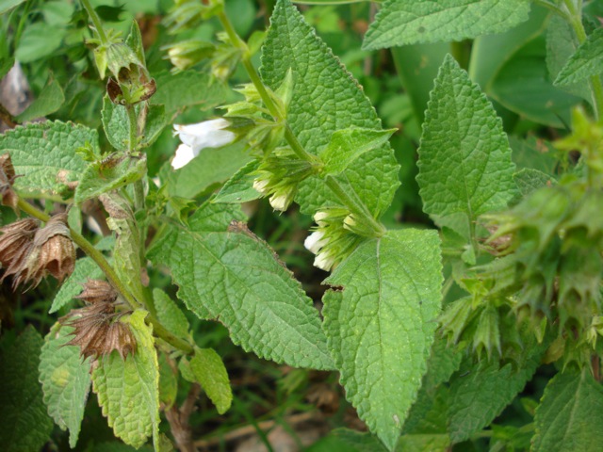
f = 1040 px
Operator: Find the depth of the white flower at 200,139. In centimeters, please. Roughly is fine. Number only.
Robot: 25
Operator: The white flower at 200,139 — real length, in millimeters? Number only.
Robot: 16
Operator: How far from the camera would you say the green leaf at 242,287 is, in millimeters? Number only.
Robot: 291
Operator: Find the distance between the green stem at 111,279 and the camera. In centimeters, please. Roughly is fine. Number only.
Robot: 28
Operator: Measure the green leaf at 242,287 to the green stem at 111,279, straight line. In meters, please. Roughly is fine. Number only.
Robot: 0.04
